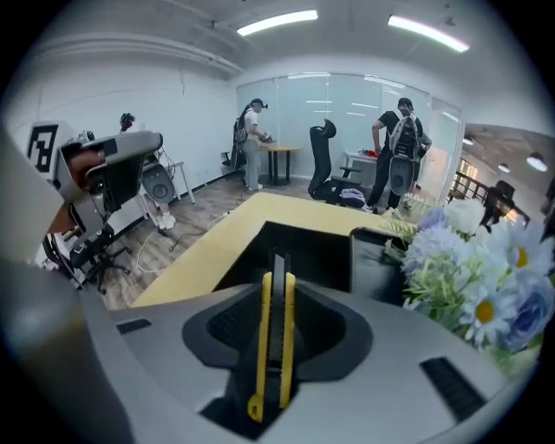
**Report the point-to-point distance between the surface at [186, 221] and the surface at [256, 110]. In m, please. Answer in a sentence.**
The vector from the surface at [186, 221] to the surface at [256, 110] has a length of 2.11 m.

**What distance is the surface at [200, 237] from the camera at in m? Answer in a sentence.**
The estimated depth of the surface at [200, 237] from the camera is 1.36 m.

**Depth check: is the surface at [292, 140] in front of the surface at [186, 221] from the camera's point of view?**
no

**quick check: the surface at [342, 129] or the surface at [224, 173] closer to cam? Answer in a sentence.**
Looking at the surface at [342, 129] and the surface at [224, 173], what sits nearer the lens is the surface at [342, 129].

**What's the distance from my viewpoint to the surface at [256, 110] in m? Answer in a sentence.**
The picture puts the surface at [256, 110] at a depth of 1.84 m.

